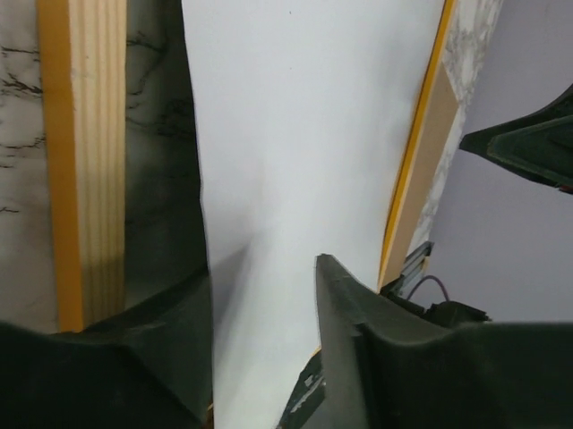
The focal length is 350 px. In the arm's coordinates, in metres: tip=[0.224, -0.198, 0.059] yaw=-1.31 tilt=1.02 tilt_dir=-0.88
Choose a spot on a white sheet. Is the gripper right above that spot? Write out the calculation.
White sheet: at (307, 84)
Spot straight below the gripper: (224, 242)
Offset right in the image ≈ 0.075 m
Offset up in the image ≈ 0.061 m
Image right, in the arm's axes = (cos(yaw), sin(yaw)) = (cos(-1.31), sin(-1.31)) = (0.258, -0.966)
Image up, in the arm's axes = (-sin(yaw), cos(yaw)) = (0.966, 0.258)
Move = offset right × image right + offset up × image up = 0.075 × (0.258, -0.966) + 0.061 × (0.966, 0.258) = (0.078, -0.057) m
Goal = tip + move = (0.224, -0.198) + (0.078, -0.057) = (0.302, -0.255) m
Length of the move = √(0.078² + (-0.057)²) = 0.097 m
Lined up (within 0.02 m)? 0.097 ≥ 0.02, so no
